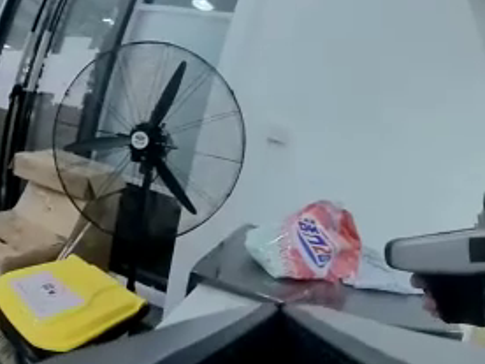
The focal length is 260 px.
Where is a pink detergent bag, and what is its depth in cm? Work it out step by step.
Pixel: (315, 243)
Endpoints: (246, 240), (359, 240)
Apparent size = 359 − 246 = 113 px
True size ≈ 28.2 cm
Depth = focal length × true size ÷ apparent size = 260 × 28.2 ÷ 113 = 64.9 cm
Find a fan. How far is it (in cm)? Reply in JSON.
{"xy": [132, 131], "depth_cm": 93.6}
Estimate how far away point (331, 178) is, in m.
1.22
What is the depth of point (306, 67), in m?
1.22
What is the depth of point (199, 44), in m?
1.62
